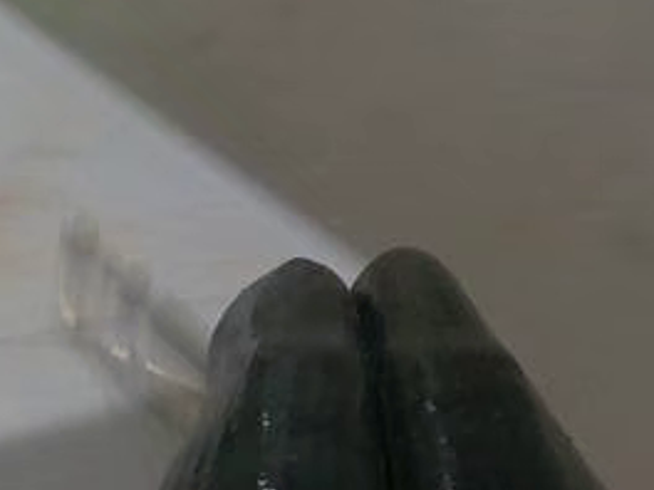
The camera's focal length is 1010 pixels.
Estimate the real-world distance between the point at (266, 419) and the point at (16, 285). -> 23.1 cm
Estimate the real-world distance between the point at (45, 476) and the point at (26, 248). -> 7.6 cm
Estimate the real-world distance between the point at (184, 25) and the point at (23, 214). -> 57.0 cm
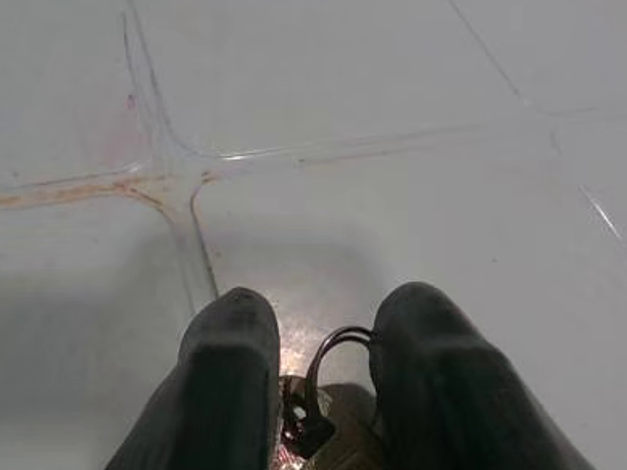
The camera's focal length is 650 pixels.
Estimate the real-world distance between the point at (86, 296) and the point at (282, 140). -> 5.7 cm
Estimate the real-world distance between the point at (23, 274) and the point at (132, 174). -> 2.9 cm
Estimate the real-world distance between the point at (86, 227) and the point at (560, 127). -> 13.0 cm
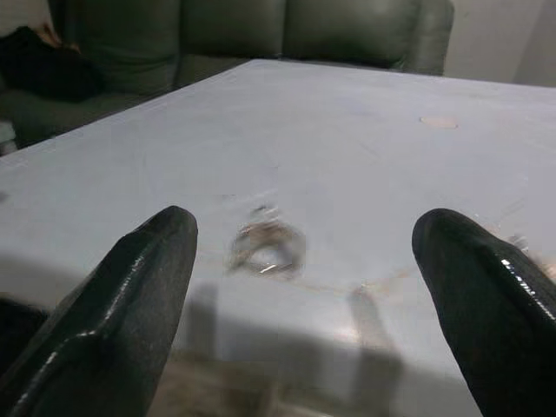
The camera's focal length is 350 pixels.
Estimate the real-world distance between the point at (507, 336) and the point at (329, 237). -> 15.6 cm
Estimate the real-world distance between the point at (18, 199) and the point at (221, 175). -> 14.0 cm
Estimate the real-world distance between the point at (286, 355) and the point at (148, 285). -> 11.9 cm
